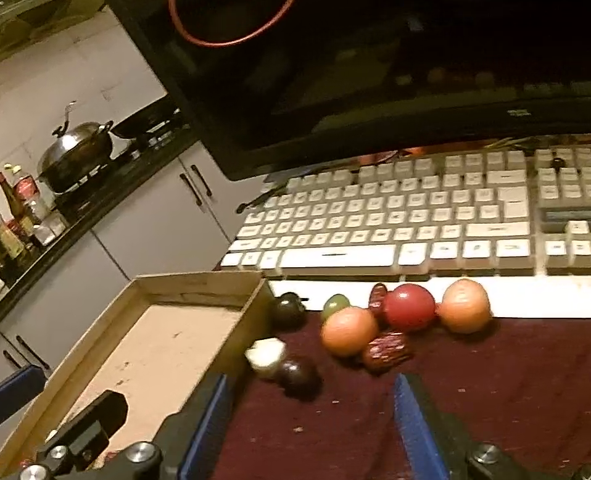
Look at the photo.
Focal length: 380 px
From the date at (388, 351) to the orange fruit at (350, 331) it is 2.6 centimetres.
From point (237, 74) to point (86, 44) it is 148.8 centimetres.
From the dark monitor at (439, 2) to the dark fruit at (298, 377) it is 29.6 centimetres.
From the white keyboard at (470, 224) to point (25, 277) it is 95.8 centimetres.
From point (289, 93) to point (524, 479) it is 37.0 centimetres.
